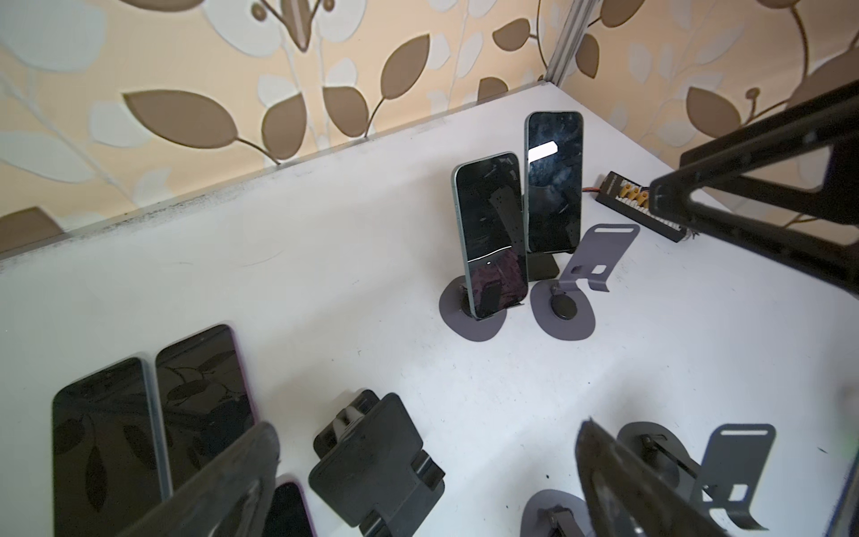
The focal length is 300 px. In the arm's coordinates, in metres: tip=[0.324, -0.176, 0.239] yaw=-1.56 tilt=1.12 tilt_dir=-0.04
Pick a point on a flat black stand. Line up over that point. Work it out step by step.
Flat black stand: pixel (376, 465)
Spot straight below the gripper: (405, 478)
Offset right in the picture ≈ -0.021 m
Offset up in the picture ≈ 0.005 m
Picture right, in the arm's axes = (cos(yaw), sin(yaw)) = (cos(-1.56), sin(-1.56)) = (0.011, -1.000)
Picture up, in the arm's axes = (-sin(yaw), cos(yaw)) = (1.000, 0.011)
Move = offset right * picture right + offset up * picture up = -0.021 * (0.011, -1.000) + 0.005 * (1.000, 0.011) = (0.005, 0.021) m
Target = tip + move = (0.324, -0.176) + (0.005, 0.021) = (0.329, -0.155) m
Length of the move = sqrt(0.005^2 + 0.021^2) = 0.022 m
Lined up before the move (within 0.02 m)? 0.022 >= 0.02, so no
